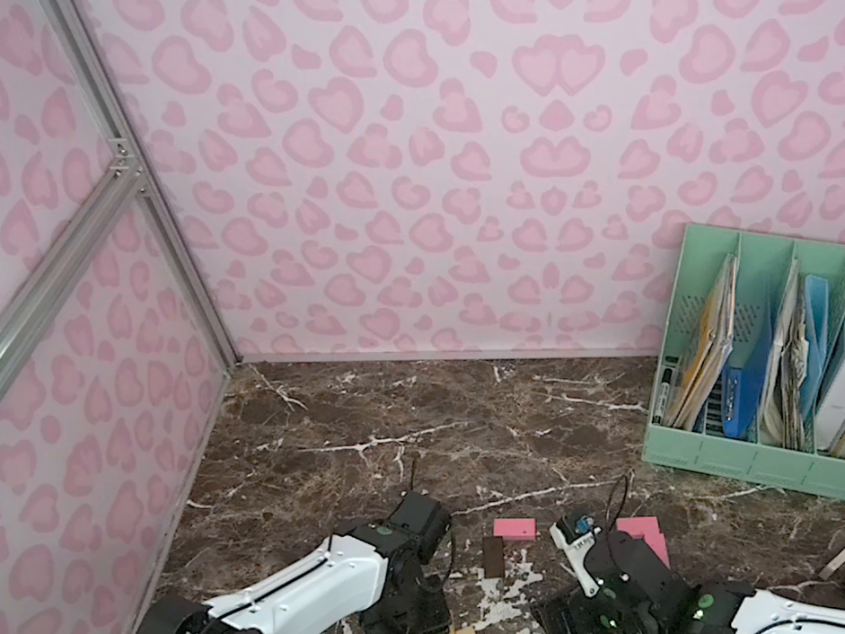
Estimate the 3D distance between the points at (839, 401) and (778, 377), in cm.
11.4
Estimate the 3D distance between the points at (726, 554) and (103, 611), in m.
0.88
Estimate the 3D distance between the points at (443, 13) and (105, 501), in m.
0.79
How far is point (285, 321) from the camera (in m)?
1.22
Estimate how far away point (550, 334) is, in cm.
124.6
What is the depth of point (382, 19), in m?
0.85
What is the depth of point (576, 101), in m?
0.93
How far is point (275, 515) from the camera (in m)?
1.03
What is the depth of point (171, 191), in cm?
102.1
